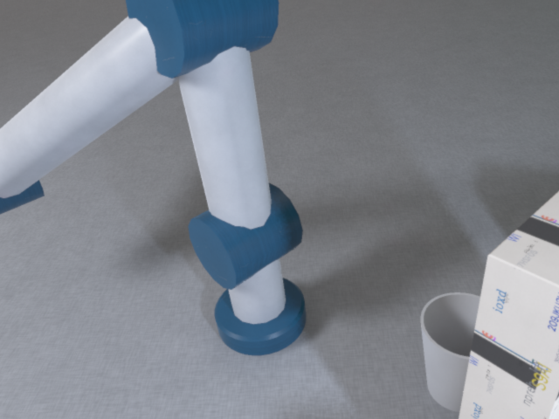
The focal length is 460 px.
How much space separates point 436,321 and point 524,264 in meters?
0.306

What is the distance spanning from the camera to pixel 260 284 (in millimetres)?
569

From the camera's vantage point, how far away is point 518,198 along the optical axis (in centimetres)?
82.9

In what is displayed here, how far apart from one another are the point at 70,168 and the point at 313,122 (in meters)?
0.620

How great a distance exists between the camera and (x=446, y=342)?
21.33 inches

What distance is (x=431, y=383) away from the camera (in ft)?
1.678

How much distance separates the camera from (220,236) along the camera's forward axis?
505 mm

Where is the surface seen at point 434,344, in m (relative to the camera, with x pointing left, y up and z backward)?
(-0.155, -0.135, -0.459)

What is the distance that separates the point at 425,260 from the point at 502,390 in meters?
0.447

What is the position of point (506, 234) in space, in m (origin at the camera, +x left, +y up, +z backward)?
(-0.370, -0.041, -0.751)

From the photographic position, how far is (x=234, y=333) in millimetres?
596

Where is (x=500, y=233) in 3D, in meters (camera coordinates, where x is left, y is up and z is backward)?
(-0.362, -0.039, -0.754)

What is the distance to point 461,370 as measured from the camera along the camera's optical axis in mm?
456

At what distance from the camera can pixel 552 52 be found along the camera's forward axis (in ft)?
4.776

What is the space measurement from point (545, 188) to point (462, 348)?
458mm

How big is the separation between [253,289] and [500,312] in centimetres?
35.3

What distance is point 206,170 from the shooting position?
489 mm
